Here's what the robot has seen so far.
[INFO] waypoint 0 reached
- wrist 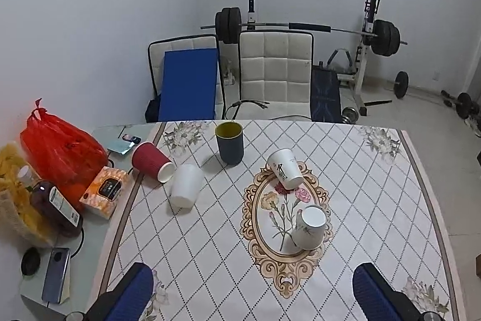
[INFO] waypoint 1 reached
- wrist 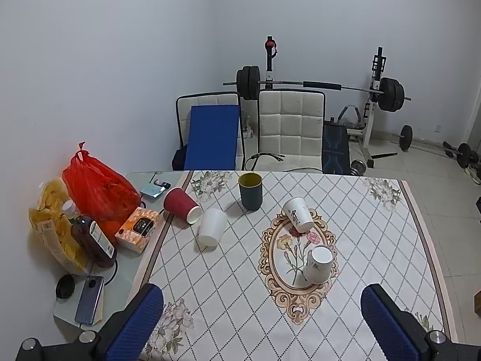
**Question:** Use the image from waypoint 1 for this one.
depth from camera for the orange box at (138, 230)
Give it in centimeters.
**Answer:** Depth: 65.9 cm.

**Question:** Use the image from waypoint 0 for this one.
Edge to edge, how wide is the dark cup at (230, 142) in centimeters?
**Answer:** 6.9 cm

